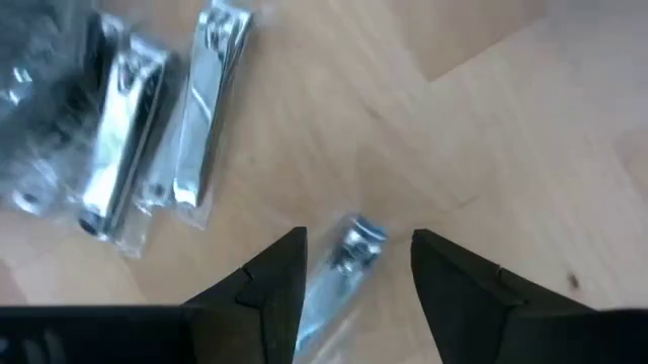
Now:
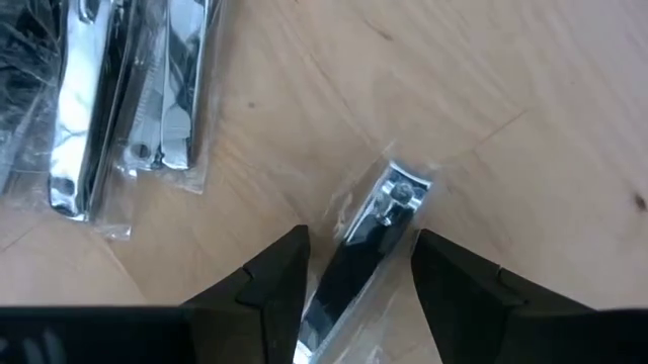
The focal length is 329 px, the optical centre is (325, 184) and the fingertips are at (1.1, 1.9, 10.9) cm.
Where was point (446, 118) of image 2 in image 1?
[415, 191]
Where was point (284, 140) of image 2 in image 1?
[275, 192]
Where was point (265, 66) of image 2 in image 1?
[267, 128]
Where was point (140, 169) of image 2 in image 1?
[155, 204]
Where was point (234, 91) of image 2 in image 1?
[239, 146]
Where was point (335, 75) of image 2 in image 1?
[326, 143]
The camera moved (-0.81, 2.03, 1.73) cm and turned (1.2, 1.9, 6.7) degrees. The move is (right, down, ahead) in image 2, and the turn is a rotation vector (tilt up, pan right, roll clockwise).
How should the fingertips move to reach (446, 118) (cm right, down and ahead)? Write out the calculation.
In image 1: (415, 191)
Lens distortion: small
Corrected for the turn = (415, 191) rotated by (-1.2, -1.9, -6.7) degrees = (404, 188)
Parallax in y = 188 - 118 = 70 px
Pixels from centre = 188 - 184 = 4 px
Depth = (focal length * move down - pixels from centre * move ahead) / parallax = (329 * 2.03 - 4 * 1.73) / 70 = (667.87 - 6.92) / 70 = 660.95 / 70 = 9.4 cm
Right of the camera = (x - centre x) * depth / focal length = (446 - 325) * 9.4 / 329 = 3.5 cm
Down from the camera = (y - centre y) * depth / focal length = (118 - 184) * 9.4 / 329 = -1.9 cm
From the fingertips = (right, down, depth) - fingertips = (3.5, -1.9, 9.4) - (1.1, 1.9, 10.9) = (2.4, -3.8, -1.5) cm
Between the fingers? no
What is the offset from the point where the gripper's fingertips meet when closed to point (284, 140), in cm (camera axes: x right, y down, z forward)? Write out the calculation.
In image 1: (275, 192)
Lens distortion: small
Corrected for the turn = (275, 192) rotated by (-1.2, -1.9, -6.7) degrees = (265, 205)
Parallax in y = 205 - 140 = 65 px
Pixels from centre = 205 - 184 = 21 px
Depth = (focal length * move down - pixels from centre * move ahead) / parallax = (329 * 2.03 - 21 * 1.73) / 65 = (667.87 - 36.33) / 65 = 631.54 / 65 = 9.7 cm
Right of the camera = (x - centre x) * depth / focal length = (284 - 325) * 9.7 / 329 = -1.2 cm
Down from the camera = (y - centre y) * depth / focal length = (140 - 184) * 9.7 / 329 = -1.3 cm
From the fingertips = (right, down, depth) - fingertips = (-1.2, -1.3, 9.7) - (1.1, 1.9, 10.9) = (-2.3, -3.2, -1.2) cm
Between the fingers? no
